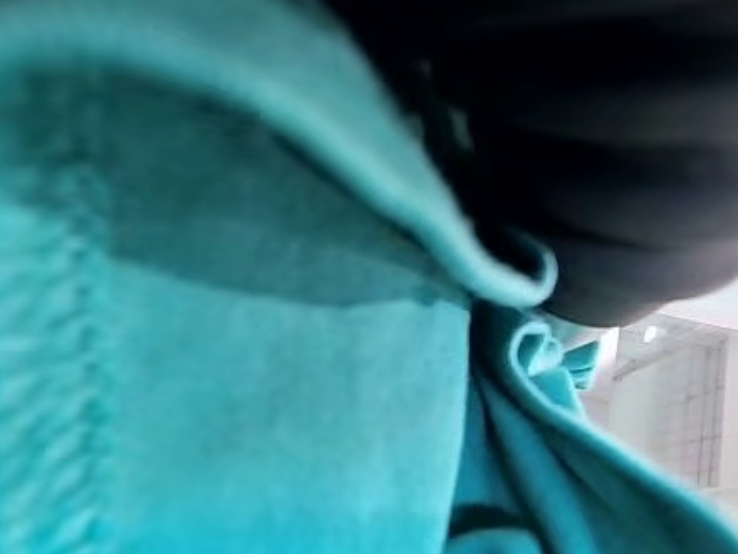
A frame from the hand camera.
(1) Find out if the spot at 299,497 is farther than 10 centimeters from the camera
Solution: Nope
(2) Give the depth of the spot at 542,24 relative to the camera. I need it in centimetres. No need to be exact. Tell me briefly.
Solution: Depth: 6 centimeters.
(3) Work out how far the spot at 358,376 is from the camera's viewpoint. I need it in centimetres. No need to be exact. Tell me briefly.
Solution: 7 centimeters, roughly.
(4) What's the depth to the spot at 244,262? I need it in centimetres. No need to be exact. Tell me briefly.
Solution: Estimated at 7 centimeters.
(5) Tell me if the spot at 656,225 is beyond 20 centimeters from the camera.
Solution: Nope
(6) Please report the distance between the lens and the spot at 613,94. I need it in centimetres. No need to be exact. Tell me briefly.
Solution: About 6 centimeters from the camera.
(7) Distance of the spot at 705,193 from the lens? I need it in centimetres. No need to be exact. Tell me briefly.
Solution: Around 7 centimeters.
